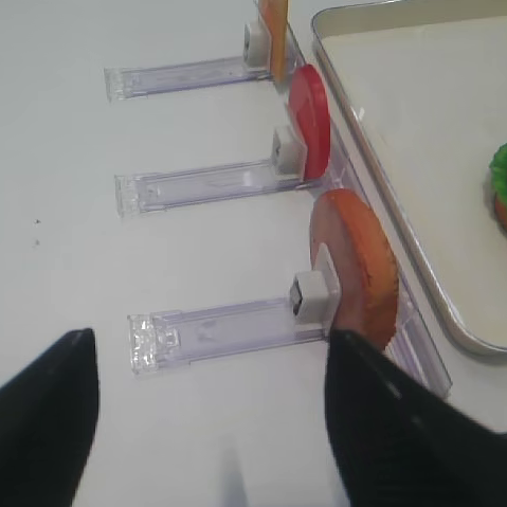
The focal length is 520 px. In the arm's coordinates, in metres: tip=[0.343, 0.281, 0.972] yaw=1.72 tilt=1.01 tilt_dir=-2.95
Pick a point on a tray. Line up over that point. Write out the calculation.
Tray: pixel (436, 80)
Spot straight below the gripper: (235, 501)
Error right in the picture: about 0.196 m
Error up in the picture: about 0.342 m
Picture right, in the arm's axes = (cos(yaw), sin(yaw)) = (cos(1.72), sin(1.72)) = (-0.149, 0.989)
Picture up, in the arm's axes = (-sin(yaw), cos(yaw)) = (-0.989, -0.149)
Move = error right * picture right + error up * picture up = 0.196 * (-0.149, 0.989) + 0.342 * (-0.989, -0.149) = (-0.367, 0.143) m
Goal = tip + move = (0.343, 0.281) + (-0.367, 0.143) = (-0.024, 0.424) m
Distance to move = sqrt((-0.367)^2 + 0.143^2) = 0.394 m
Lined up to begin with (within 0.02 m)? 0.394 >= 0.02, so no
